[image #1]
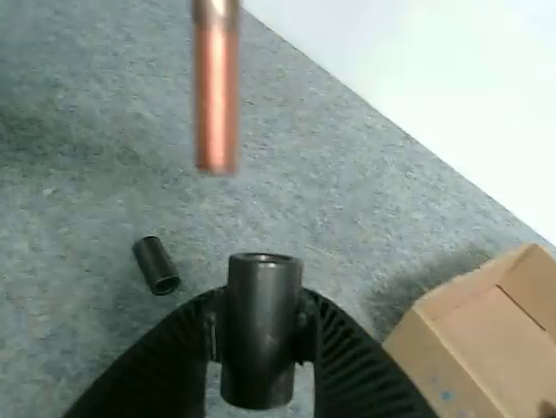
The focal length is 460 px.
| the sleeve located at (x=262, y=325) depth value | 113 millimeters |
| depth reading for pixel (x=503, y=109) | 455 millimeters |
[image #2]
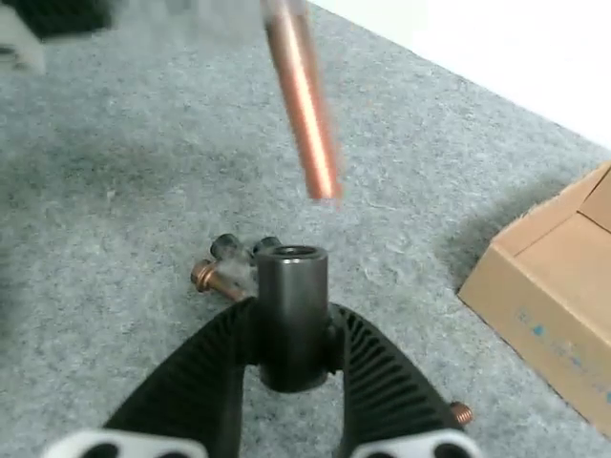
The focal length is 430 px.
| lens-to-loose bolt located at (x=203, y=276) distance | 247 millimeters |
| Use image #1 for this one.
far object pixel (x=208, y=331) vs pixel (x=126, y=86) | pixel (x=126, y=86) |
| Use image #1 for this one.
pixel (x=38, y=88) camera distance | 392 millimeters |
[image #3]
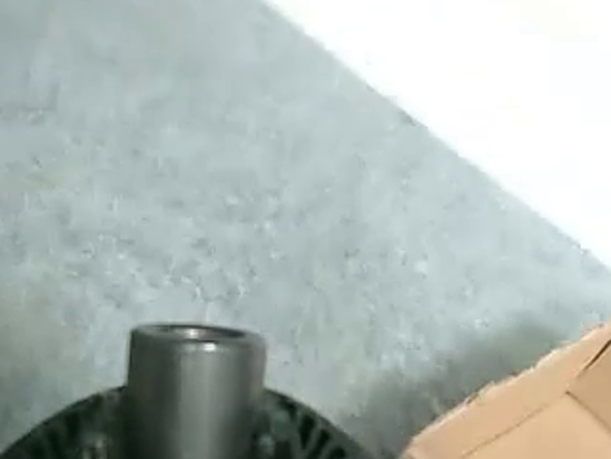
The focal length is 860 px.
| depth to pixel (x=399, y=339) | 387 millimeters |
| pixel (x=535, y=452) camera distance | 366 millimeters |
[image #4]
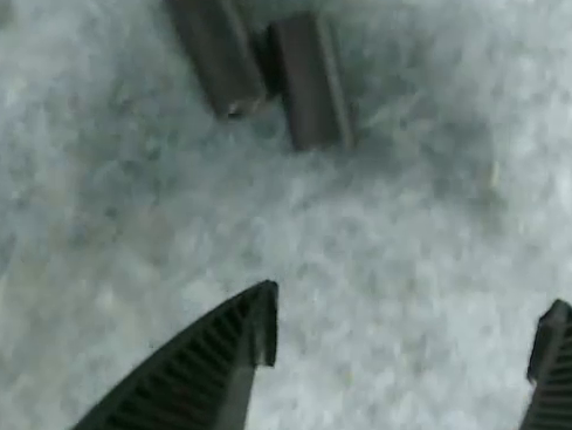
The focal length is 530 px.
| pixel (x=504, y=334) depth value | 153 millimeters |
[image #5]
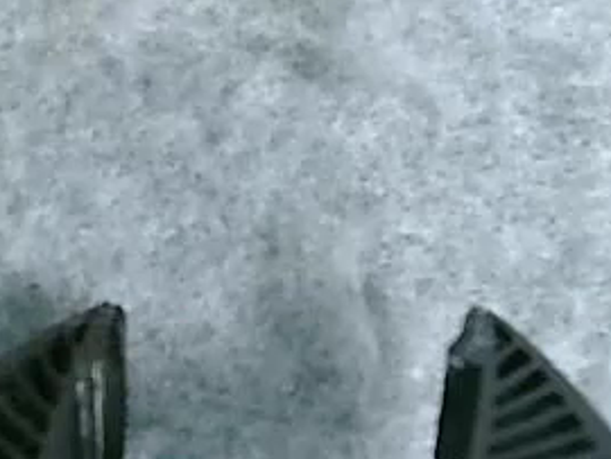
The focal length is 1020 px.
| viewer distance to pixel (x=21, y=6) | 151 millimeters |
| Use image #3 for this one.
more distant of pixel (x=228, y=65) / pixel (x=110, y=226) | pixel (x=228, y=65) |
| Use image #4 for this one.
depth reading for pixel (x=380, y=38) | 145 millimeters |
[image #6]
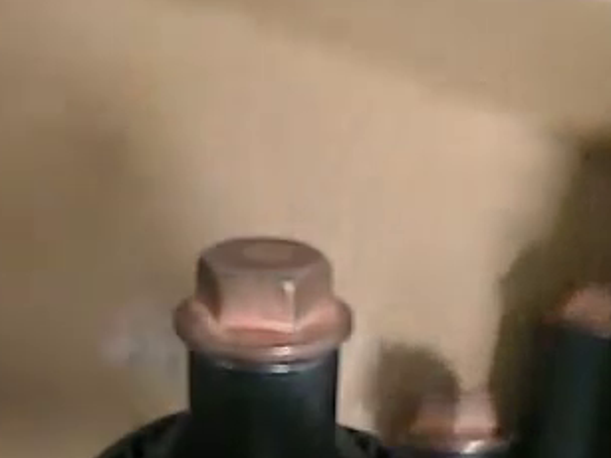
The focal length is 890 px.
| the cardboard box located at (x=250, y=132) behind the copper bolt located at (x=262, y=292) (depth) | 86 millimeters |
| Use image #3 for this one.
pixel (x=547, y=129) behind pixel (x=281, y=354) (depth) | 149 millimeters |
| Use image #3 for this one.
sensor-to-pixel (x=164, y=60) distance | 493 millimeters |
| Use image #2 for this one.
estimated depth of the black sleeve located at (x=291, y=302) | 111 millimeters |
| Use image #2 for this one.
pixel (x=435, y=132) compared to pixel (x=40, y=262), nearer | pixel (x=40, y=262) |
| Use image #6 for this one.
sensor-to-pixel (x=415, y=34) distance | 171 millimeters |
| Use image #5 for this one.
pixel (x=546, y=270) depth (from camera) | 149 millimeters |
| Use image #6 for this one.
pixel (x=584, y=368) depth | 168 millimeters |
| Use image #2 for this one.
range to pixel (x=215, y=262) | 259 millimeters |
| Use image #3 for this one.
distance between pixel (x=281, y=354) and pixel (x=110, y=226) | 94 millimeters |
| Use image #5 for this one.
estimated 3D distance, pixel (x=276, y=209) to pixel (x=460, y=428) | 42 millimeters |
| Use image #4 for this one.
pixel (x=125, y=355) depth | 146 millimeters |
